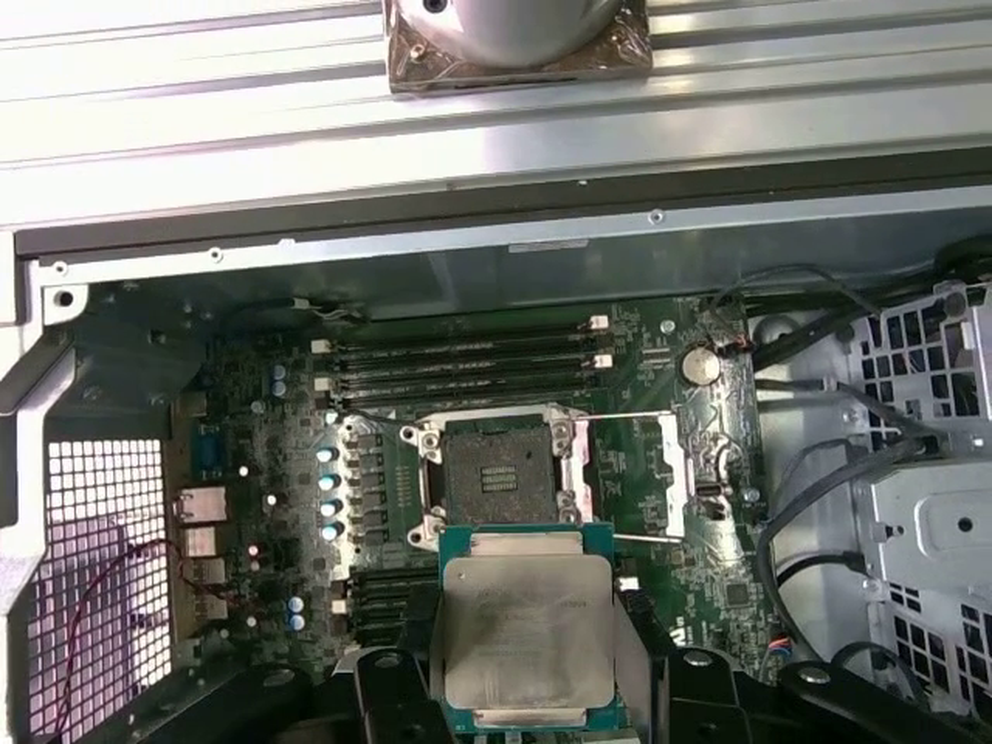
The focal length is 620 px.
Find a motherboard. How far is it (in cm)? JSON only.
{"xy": [352, 437], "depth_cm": 33.4}
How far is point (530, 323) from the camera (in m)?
0.336
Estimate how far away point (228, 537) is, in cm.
31.9
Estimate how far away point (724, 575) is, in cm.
32.6
